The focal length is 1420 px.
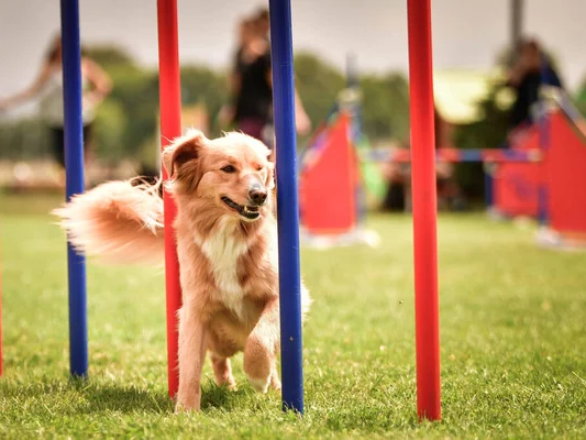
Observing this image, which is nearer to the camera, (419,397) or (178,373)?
(419,397)

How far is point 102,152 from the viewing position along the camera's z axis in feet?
136

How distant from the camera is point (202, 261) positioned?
530 cm

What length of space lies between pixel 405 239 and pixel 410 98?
13.9m

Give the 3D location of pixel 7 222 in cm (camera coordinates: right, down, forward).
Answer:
(-478, 5, 2378)

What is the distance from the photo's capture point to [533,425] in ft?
14.8

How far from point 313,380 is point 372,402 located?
79 centimetres

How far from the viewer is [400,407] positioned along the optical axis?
198 inches

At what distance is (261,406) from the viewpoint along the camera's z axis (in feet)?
16.9

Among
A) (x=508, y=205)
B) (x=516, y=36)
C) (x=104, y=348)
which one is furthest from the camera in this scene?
(x=516, y=36)

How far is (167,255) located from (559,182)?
34.9 ft

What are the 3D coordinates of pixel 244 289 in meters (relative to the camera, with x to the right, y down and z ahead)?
(-0.18, 0.26, 5.30)

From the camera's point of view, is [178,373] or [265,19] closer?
[178,373]

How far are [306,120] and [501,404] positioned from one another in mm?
11285

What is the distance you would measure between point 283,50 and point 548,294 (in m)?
6.09

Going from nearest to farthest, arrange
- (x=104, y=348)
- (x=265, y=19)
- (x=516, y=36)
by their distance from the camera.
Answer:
(x=104, y=348) → (x=265, y=19) → (x=516, y=36)

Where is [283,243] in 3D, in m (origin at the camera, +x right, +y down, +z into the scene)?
(-0.03, 0.08, 4.71)

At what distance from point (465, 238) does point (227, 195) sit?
1330 centimetres

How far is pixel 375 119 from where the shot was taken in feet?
122

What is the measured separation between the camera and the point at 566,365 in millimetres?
6281

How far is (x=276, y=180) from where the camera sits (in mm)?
4820

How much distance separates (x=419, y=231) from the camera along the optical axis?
4511 millimetres

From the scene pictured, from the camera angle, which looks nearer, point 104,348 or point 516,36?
point 104,348
